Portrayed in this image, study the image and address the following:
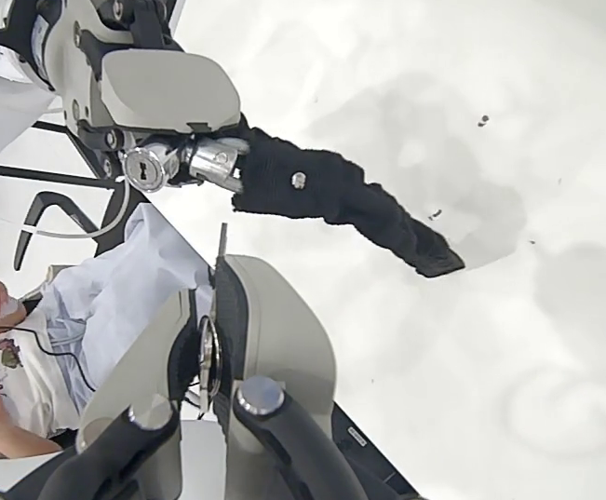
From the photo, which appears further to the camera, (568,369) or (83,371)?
(83,371)

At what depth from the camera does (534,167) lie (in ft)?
1.236

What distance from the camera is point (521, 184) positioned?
0.382 metres

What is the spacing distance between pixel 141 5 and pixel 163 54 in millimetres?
28

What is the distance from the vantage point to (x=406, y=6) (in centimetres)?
44.5

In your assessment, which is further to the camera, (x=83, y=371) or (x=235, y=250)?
(x=83, y=371)

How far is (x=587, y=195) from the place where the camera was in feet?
1.165

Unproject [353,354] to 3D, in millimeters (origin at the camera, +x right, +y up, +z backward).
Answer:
(48, -108, -464)

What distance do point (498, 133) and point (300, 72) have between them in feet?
0.744

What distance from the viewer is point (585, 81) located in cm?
35.9

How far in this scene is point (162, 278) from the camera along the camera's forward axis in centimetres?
66.3

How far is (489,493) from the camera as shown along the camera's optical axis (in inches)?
14.95

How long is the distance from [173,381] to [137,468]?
0.085 feet

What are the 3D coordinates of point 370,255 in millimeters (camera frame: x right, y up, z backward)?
(63, -7, -457)

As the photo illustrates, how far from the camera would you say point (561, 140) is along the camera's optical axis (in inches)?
14.44

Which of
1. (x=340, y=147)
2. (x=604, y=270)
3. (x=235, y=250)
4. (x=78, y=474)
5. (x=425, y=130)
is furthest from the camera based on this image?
(x=235, y=250)

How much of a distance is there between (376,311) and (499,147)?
17.7 cm

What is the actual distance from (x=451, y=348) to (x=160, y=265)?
43.2 cm

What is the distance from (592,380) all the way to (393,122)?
0.269 meters

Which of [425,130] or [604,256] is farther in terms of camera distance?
[425,130]

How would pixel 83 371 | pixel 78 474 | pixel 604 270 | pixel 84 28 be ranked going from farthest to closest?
1. pixel 83 371
2. pixel 604 270
3. pixel 84 28
4. pixel 78 474

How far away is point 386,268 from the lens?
44.7 centimetres

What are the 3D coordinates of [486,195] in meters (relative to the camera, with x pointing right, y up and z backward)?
(0.147, 0.043, -0.397)
